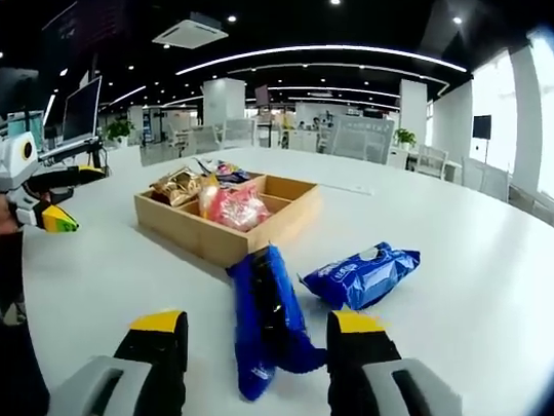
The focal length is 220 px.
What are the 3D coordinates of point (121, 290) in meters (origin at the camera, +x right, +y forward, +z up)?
(-0.145, 0.154, -0.077)

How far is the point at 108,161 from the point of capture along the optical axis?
150.1 cm

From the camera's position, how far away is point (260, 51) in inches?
138.94

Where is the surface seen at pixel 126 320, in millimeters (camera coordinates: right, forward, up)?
(-118, 124, -90)

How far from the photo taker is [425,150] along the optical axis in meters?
2.444

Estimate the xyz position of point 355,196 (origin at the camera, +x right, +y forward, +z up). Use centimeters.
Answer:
(16.9, 44.2, 2.5)

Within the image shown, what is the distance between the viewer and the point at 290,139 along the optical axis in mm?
5358

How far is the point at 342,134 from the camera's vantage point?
133.1cm

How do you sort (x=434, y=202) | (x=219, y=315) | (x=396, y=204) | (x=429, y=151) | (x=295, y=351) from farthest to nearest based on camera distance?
1. (x=429, y=151)
2. (x=434, y=202)
3. (x=396, y=204)
4. (x=219, y=315)
5. (x=295, y=351)

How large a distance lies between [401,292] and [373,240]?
103mm

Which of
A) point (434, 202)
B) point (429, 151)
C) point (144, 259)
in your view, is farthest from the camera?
point (429, 151)

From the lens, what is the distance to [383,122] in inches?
45.01

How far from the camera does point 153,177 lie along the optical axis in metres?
0.539

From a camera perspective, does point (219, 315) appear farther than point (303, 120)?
No

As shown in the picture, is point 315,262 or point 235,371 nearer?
point 235,371

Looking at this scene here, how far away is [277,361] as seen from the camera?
0.312 feet

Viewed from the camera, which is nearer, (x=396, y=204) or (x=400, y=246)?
(x=400, y=246)

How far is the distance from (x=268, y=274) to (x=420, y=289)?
16.5 centimetres

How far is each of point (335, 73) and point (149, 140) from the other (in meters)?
5.237

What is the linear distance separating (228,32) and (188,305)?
4062 millimetres

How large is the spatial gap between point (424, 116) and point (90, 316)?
5.915 m

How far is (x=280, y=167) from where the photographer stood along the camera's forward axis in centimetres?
66.7

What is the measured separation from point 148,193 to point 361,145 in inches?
49.44
